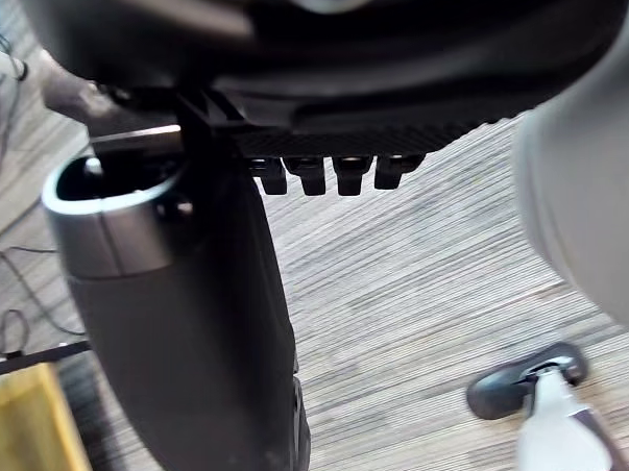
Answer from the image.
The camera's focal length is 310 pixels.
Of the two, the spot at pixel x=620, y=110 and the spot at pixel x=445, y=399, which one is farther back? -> the spot at pixel x=445, y=399
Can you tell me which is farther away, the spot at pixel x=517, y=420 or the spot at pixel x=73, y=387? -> the spot at pixel x=73, y=387
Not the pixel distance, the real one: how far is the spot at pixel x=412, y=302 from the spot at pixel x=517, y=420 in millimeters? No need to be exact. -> 233 millimetres
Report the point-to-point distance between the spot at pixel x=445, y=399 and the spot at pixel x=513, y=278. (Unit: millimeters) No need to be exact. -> 226 millimetres
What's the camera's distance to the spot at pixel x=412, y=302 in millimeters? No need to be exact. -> 529 millimetres
